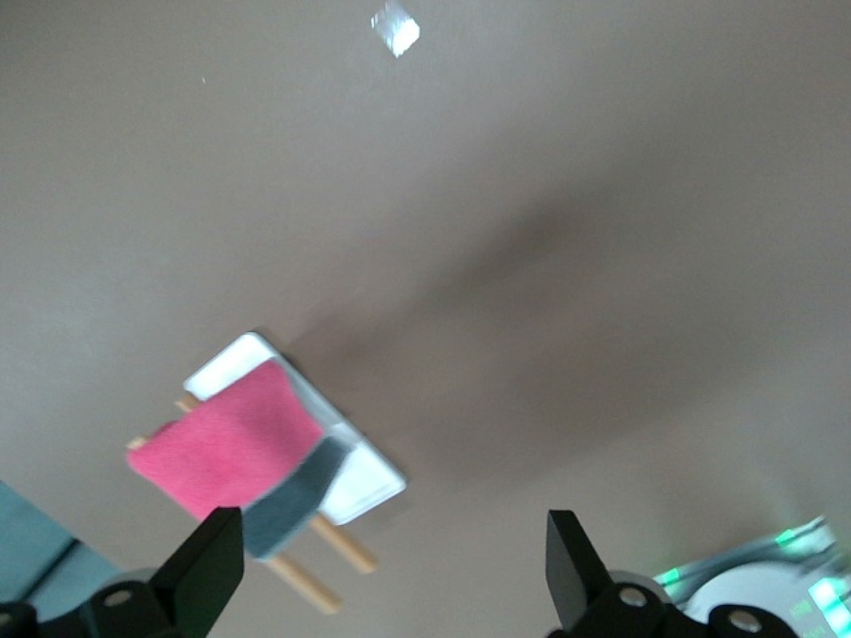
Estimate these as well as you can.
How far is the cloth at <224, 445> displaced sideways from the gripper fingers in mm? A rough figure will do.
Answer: Left 163 mm
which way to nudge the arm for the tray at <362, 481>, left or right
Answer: Left
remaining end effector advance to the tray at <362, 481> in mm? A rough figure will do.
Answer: 405 mm
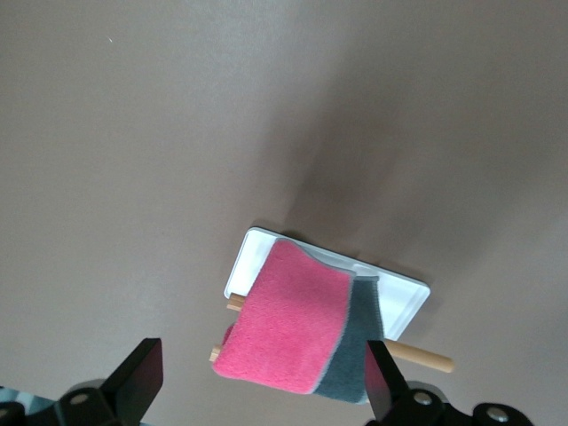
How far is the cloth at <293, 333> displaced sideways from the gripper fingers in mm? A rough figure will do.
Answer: Right 16 mm
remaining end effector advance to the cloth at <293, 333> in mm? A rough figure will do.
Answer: 145 mm
